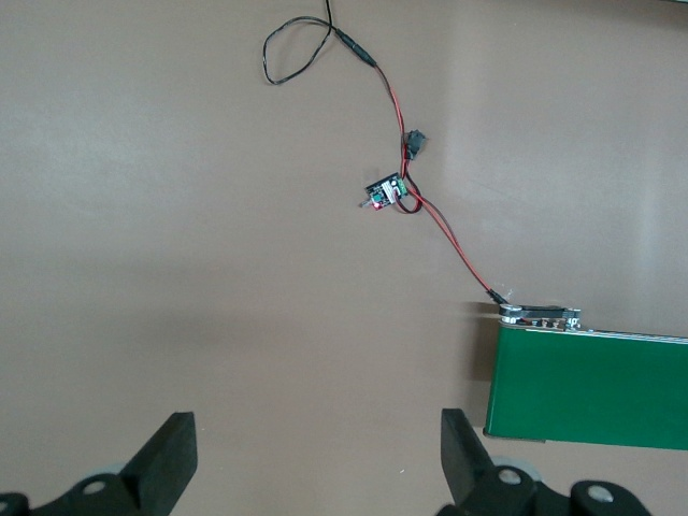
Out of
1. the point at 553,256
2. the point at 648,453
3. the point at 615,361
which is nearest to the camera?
the point at 615,361

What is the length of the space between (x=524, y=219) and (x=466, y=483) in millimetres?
535

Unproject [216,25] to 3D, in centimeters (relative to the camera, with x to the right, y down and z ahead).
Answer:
(-17.4, -31.5, 54.8)

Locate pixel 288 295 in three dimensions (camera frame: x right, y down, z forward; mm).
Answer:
(-84, 46, 594)

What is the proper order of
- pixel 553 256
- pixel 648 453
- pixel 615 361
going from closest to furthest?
pixel 615 361
pixel 553 256
pixel 648 453

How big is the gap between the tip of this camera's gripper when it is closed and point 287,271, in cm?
43.5

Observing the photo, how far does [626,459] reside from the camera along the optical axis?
638mm

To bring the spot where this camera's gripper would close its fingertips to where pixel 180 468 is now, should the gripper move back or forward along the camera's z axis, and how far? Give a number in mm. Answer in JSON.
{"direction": "back", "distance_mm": 29}

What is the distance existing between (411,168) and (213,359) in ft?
1.287

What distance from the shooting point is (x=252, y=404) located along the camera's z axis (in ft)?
2.002

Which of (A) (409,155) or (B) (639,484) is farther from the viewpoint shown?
(B) (639,484)

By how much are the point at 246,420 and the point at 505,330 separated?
0.390 metres

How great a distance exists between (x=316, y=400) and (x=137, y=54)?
53.8 centimetres

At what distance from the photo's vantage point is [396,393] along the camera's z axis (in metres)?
0.616

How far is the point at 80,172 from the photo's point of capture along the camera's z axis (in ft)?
1.854

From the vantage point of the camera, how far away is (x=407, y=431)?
0.623m

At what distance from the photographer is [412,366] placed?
0.611 meters

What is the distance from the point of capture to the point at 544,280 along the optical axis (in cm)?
60.2

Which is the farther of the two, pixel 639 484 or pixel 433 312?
pixel 639 484

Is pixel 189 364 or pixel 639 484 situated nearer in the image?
pixel 189 364

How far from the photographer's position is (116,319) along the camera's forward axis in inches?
23.23

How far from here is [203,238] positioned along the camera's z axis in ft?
1.906

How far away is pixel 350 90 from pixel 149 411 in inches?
21.28

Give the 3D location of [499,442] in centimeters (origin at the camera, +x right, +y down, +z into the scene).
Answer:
(23.1, 27.3, 62.9)

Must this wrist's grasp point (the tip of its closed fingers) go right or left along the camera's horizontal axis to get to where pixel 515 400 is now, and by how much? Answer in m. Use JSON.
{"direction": "right", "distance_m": 0.233}

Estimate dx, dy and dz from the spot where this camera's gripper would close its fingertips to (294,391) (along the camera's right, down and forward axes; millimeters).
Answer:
(-68, 127, 446)

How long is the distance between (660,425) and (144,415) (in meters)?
0.722
